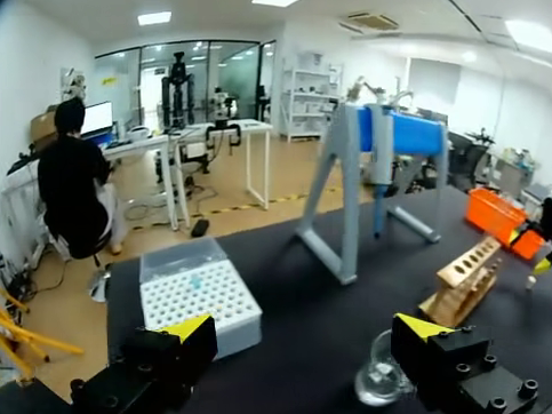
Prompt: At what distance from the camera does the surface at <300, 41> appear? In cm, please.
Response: 402.7 centimeters

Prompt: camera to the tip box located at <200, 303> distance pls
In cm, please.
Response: 25.2 centimeters

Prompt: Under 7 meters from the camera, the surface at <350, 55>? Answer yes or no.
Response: yes

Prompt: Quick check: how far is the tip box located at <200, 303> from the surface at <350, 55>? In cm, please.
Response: 573.9 centimeters

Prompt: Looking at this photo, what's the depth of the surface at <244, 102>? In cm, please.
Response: 549.5 centimeters

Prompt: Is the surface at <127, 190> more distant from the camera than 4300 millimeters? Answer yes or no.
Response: no

